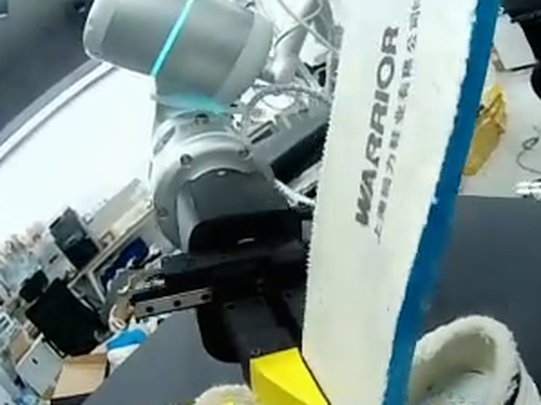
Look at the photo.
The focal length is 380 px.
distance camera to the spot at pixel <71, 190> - 4216 mm
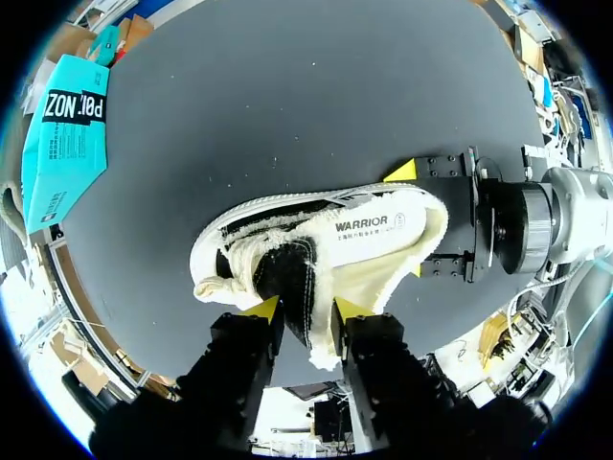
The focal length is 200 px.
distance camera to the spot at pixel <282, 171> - 197 mm
